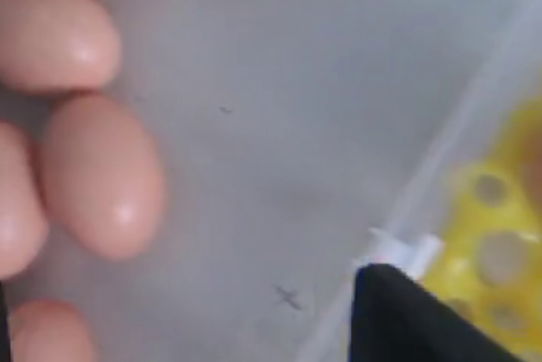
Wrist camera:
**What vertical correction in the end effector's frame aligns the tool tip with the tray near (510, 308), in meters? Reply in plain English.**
The TCP, moving up or down in the tool frame to center on the tray near (510, 308), needs to go 0.054 meters down.

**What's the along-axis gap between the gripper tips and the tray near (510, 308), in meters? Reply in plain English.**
Projected onto the approach axis, the distance from the fingertips to the tray near (510, 308) comes to 0.083 meters.

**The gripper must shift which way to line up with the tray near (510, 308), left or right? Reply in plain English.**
Relative to the end effector, the tray near (510, 308) falls on the right.

